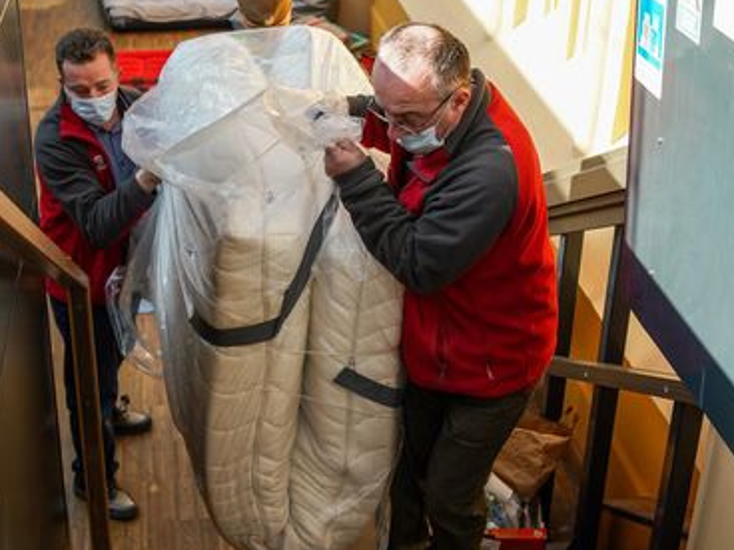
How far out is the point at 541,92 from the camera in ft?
17.5

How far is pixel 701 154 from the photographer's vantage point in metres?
2.40

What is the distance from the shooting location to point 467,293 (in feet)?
9.59

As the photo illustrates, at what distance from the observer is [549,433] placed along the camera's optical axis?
4.47m

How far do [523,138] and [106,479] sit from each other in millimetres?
2088

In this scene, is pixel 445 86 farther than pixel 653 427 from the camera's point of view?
No

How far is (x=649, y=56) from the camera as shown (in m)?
2.61

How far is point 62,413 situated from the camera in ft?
16.1

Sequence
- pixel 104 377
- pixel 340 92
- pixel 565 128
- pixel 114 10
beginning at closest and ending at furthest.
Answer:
pixel 340 92 < pixel 104 377 < pixel 565 128 < pixel 114 10

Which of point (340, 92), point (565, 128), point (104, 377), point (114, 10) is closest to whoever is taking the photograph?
point (340, 92)

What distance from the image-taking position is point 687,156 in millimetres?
2467

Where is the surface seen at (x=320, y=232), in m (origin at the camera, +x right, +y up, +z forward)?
(-0.10, 0.09, 2.96)

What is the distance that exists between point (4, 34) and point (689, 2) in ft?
6.82

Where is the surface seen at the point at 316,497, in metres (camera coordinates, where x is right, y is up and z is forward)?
(-0.12, -0.54, 3.24)

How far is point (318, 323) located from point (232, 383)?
24 centimetres

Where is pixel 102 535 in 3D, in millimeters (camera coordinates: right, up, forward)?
(-777, -766, 3962)

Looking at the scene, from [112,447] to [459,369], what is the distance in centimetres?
172

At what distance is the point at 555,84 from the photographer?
17.2ft

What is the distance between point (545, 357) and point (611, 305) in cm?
77

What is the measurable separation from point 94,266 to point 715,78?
204 cm

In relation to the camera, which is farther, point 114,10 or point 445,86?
point 114,10

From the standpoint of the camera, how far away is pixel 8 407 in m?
3.10

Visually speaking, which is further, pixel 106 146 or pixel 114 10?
pixel 114 10
